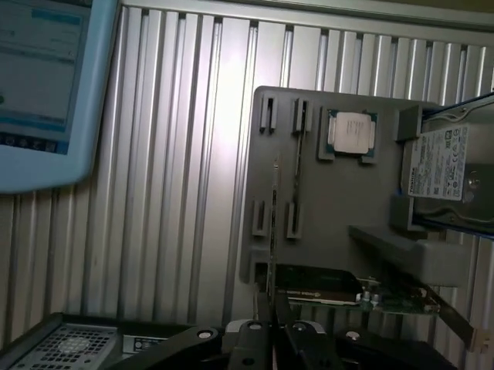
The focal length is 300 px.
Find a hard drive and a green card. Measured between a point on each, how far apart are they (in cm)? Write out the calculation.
Hard drive: at (451, 169), depth: about 25.2 cm
Green card: at (370, 297), depth: about 27.4 cm
Gap in the image plane: about 13.0 cm
Depth gap = 27.4 - 25.2 = 2.2 cm
Total distance = sqrt(gap in the image plane^2 + depth gap^2) = sqrt(13.0^2 + 2.2^2) = 13.2 cm
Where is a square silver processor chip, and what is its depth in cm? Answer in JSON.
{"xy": [350, 131], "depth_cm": 32.0}
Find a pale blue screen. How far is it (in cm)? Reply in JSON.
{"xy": [46, 92], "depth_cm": 29.8}
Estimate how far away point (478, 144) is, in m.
0.23
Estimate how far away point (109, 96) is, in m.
0.33
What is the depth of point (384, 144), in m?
0.34
